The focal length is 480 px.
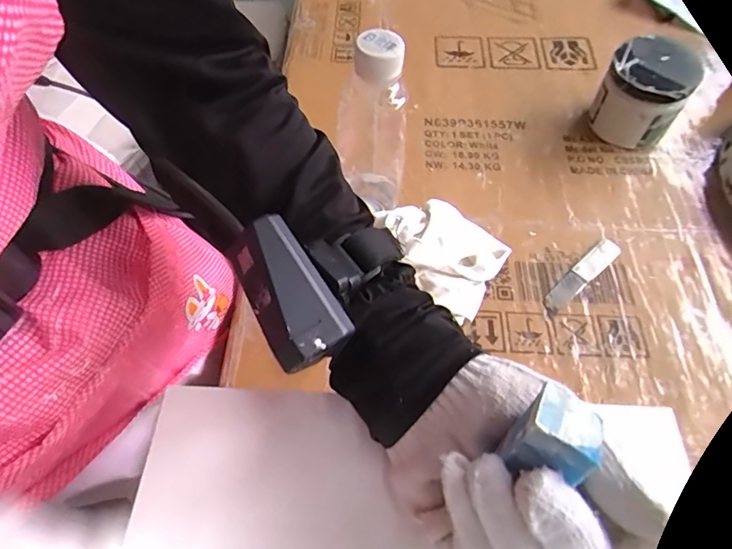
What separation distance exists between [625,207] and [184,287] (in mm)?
397

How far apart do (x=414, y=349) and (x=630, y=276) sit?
28.1 cm

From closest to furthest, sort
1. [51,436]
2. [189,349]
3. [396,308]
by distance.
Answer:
[396,308] < [51,436] < [189,349]

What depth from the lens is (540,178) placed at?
489 mm

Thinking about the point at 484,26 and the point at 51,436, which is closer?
the point at 51,436

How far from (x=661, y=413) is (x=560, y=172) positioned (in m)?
0.29

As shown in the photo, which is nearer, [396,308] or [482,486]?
[482,486]

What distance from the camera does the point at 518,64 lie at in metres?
0.56

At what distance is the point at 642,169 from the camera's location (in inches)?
18.70

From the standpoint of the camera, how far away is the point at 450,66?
0.56 metres

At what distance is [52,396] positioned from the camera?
264mm

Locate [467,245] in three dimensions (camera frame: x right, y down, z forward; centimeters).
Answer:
(8.8, -2.5, 41.2)

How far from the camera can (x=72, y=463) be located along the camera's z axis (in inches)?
12.19

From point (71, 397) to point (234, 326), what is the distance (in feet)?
0.48

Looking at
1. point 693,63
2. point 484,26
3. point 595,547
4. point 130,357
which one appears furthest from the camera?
point 484,26

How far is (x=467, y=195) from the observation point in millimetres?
474

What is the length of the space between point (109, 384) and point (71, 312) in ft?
0.18

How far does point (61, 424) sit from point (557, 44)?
1.997ft

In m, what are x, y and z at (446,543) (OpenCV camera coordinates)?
(0.036, 0.119, 0.212)

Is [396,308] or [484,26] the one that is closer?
[396,308]

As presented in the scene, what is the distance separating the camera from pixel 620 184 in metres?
0.47

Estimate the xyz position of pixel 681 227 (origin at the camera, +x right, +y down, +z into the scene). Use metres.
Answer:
(0.292, -0.043, 0.443)

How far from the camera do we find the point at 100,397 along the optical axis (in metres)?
0.29
